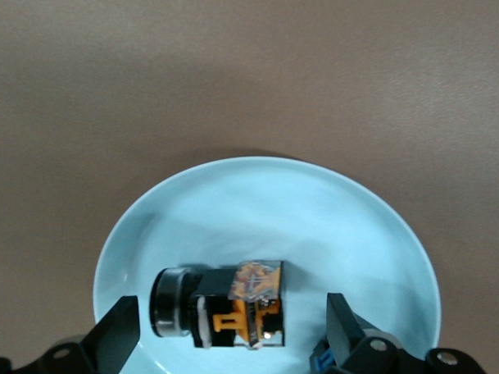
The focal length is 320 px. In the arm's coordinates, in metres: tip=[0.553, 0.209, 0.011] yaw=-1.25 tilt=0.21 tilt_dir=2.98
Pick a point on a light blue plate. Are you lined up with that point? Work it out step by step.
Light blue plate: at (318, 218)
Going straight down, the gripper lands at: (235, 300)
Gap right in the image: about 0.043 m
Gap up in the image: about 0.038 m
Image right, in the arm's axes = (cos(yaw), sin(yaw)) = (cos(-1.25), sin(-1.25)) = (0.315, -0.949)
Image up, in the arm's axes = (-sin(yaw), cos(yaw)) = (0.949, 0.315)
Move = gap right * image right + gap up * image up = 0.043 * (0.315, -0.949) + 0.038 * (0.949, 0.315) = (0.050, -0.029) m
New position = tip + move = (0.553, 0.209) + (0.050, -0.029) = (0.603, 0.180) m
Length of the move = sqrt(0.050^2 + (-0.029)^2) = 0.058 m
Lined up (within 0.02 m)? 0.058 >= 0.02, so no
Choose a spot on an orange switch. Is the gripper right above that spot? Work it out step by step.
Orange switch: at (240, 312)
Going straight down, the gripper lands at: (235, 300)
Gap right in the image: about 0.005 m
Gap up in the image: about 0.006 m, ignoring height (the point only appears below the landing spot because of the viewpoint)
Image right, in the arm's axes = (cos(yaw), sin(yaw)) = (cos(-1.25), sin(-1.25)) = (0.315, -0.949)
Image up, in the arm's axes = (-sin(yaw), cos(yaw)) = (0.949, 0.315)
Move = gap right * image right + gap up * image up = 0.005 * (0.315, -0.949) + 0.006 * (0.949, 0.315) = (0.007, -0.003) m
New position = tip + move = (0.553, 0.209) + (0.007, -0.003) = (0.560, 0.206) m
Length of the move = sqrt(0.007^2 + (-0.003)^2) = 0.008 m
Lined up (within 0.02 m)? 0.008 < 0.02, so yes
